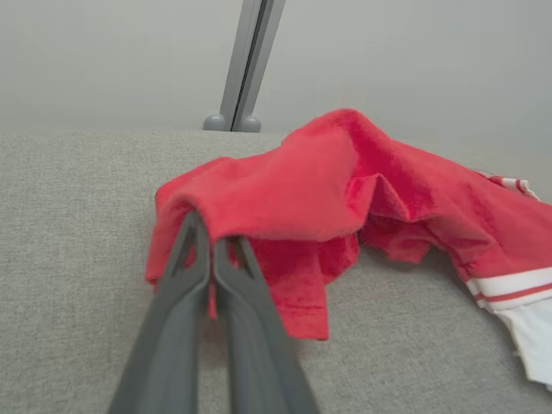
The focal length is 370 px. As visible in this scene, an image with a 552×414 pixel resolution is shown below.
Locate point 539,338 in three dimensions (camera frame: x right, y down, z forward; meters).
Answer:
(0.151, 0.076, 0.235)

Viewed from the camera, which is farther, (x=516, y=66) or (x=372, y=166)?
(x=516, y=66)

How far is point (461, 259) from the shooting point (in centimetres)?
25.0

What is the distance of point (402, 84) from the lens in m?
0.756

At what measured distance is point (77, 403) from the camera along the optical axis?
0.143 metres

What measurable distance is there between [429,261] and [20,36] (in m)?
0.587

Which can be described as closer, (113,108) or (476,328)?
(476,328)

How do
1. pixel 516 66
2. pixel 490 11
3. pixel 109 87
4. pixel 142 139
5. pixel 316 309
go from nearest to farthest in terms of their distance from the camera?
pixel 316 309, pixel 142 139, pixel 109 87, pixel 490 11, pixel 516 66

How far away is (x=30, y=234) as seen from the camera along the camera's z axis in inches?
7.83

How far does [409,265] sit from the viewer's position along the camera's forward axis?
268 mm

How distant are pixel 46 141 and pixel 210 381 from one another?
243 mm

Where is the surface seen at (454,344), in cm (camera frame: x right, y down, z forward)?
(10.0, 7.8, 22.7)

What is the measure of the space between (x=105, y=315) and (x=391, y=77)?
2.318ft

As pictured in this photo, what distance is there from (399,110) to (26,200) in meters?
0.736

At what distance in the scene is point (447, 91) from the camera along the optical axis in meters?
0.803

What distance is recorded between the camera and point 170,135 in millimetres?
339

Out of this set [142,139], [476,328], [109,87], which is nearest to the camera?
[476,328]

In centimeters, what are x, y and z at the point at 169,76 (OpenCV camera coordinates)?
(-17.6, -21.6, 59.1)

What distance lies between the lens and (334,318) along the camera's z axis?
216 mm

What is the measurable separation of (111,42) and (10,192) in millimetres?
396

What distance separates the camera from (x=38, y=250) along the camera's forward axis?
192 mm

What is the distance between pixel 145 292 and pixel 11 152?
177mm
